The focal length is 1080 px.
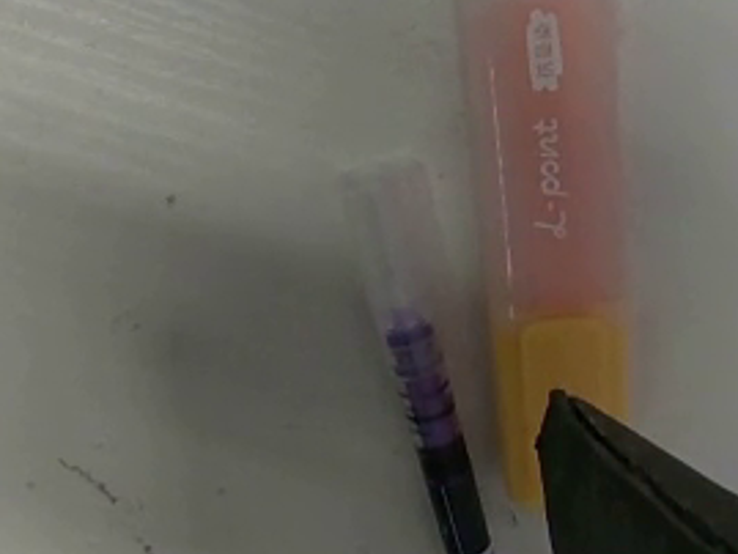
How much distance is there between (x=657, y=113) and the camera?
18.8cm

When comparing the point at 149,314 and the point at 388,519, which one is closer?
the point at 149,314

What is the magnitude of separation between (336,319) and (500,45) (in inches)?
2.41

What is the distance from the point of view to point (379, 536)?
22.9 centimetres

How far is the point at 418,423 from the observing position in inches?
8.19

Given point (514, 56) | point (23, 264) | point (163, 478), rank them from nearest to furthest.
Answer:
1. point (514, 56)
2. point (23, 264)
3. point (163, 478)

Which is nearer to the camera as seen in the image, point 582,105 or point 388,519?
point 582,105

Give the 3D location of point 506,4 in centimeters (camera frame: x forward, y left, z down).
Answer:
(17.5, -2.2, -4.4)

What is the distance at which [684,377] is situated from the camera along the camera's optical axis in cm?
21.1

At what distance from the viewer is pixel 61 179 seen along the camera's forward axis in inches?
7.67

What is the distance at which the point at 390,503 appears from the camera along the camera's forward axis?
0.225 m

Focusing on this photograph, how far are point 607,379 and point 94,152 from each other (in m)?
0.101

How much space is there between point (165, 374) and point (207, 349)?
10mm

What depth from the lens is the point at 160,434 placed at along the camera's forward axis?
218mm

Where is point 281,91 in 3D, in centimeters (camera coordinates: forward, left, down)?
(18.7, 1.6, -3.2)

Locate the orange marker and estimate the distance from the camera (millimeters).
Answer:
[547, 146], 180 millimeters

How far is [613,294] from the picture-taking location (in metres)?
0.196

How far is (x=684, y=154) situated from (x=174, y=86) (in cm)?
9.0
